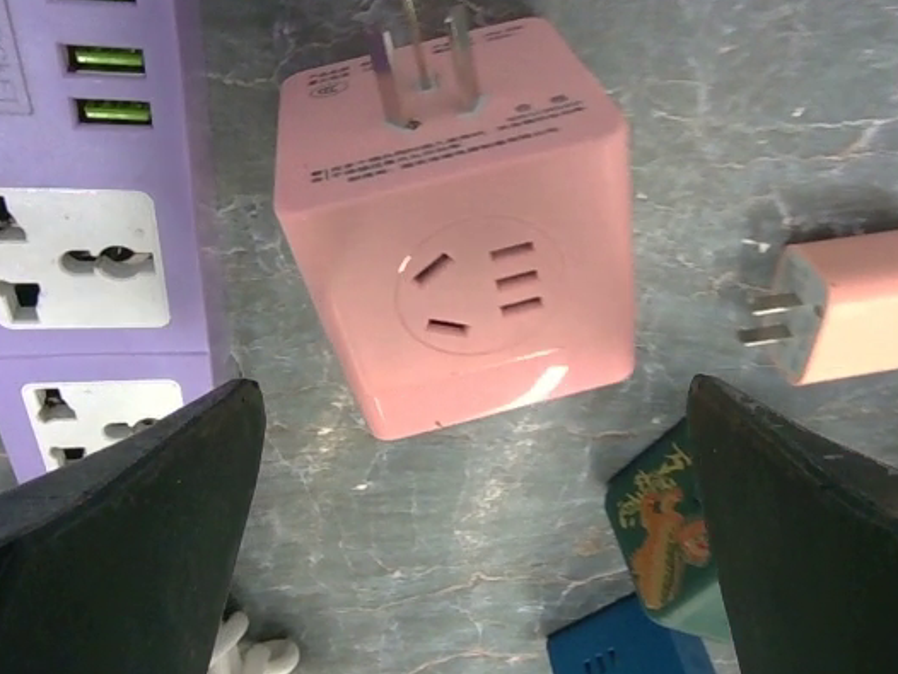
To push the dark green cube located at 653,499 closer to the plug located at 451,169, which way in the camera image should the gripper shove it, right or left?
Left.
Would a right-to-left scan of this photo reach the dark green cube located at 653,499 before the plug located at 451,169?
Yes.
Under the convention that brightness falls off with distance from the lens in a depth image, which object shows up more dimly, the dark green cube located at 653,499 or the plug located at 451,169?
The dark green cube.
